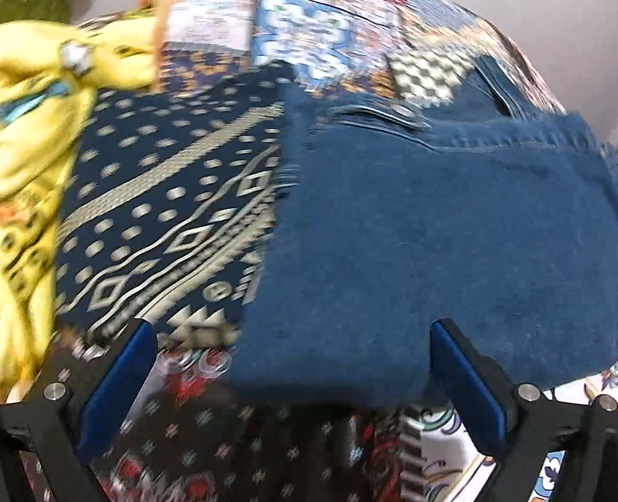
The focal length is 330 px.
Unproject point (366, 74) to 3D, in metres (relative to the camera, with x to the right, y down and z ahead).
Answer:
(0.067, -0.197, 0.328)

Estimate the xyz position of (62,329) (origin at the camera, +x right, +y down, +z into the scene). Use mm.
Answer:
(-146, 50, 151)

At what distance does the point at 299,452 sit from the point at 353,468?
27 millimetres

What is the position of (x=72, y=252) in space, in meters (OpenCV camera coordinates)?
(-0.141, 0.003, 0.160)

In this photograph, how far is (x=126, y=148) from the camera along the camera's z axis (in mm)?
207

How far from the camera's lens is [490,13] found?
0.94m

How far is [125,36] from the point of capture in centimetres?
26.9

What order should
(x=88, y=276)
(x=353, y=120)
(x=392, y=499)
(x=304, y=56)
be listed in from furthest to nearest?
(x=304, y=56) → (x=353, y=120) → (x=88, y=276) → (x=392, y=499)

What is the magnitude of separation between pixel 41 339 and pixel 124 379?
0.460 feet

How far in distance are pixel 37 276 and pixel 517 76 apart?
589 mm

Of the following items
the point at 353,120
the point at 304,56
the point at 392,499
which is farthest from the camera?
the point at 304,56

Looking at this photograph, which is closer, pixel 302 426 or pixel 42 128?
pixel 302 426

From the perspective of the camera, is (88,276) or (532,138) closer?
(88,276)

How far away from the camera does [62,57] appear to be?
0.18 m

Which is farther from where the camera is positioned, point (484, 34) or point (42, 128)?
point (484, 34)

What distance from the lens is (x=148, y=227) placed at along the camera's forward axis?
0.18 meters

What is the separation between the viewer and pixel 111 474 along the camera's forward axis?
0.353 feet

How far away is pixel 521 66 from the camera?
1.373 ft

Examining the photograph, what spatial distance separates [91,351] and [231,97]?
250 millimetres

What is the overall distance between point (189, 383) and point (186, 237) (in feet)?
0.27

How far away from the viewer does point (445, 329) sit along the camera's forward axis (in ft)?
0.32

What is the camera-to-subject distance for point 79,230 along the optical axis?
167mm

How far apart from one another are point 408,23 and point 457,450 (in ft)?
1.66
